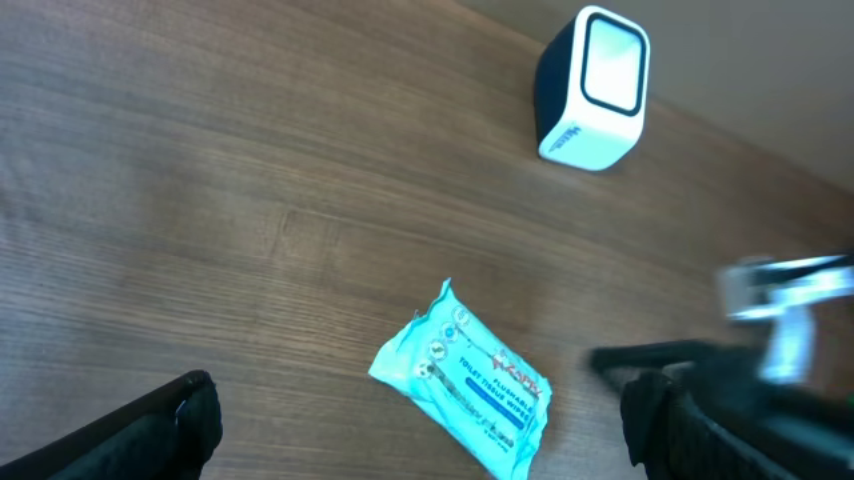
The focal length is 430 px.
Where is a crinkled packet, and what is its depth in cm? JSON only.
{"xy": [449, 366], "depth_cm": 28.1}
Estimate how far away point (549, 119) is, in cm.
40.7
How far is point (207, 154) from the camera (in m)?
0.295
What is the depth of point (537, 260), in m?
0.376
